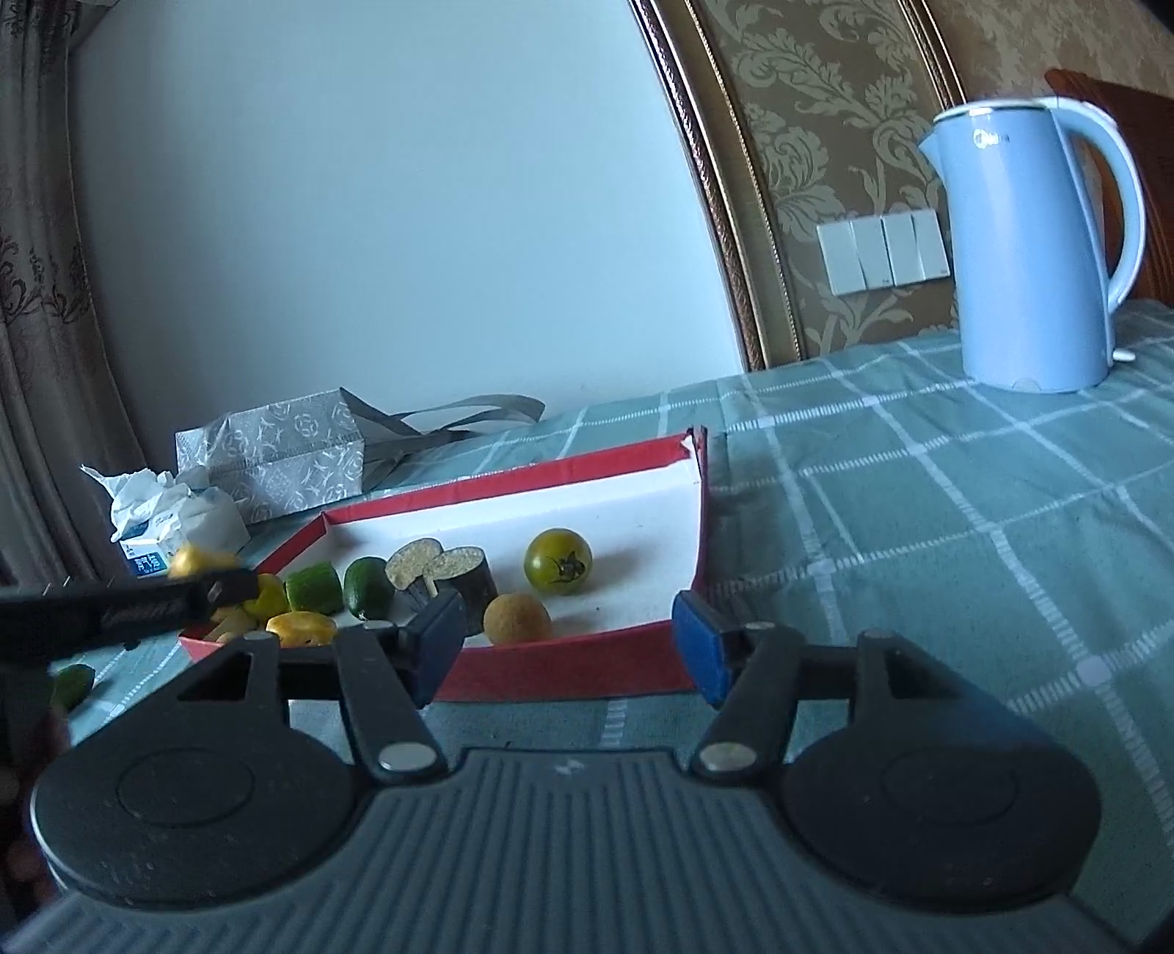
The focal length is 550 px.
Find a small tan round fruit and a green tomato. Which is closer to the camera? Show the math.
Small tan round fruit: pixel (515, 617), depth: about 23.1 cm
Green tomato: pixel (556, 564), depth: about 26.4 cm
Depths: 23.1 < 26.4
Closer: small tan round fruit
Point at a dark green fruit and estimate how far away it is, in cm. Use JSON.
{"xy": [315, 591], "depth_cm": 31.1}
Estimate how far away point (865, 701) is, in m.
0.063
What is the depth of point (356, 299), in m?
0.801
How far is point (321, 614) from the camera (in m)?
0.311
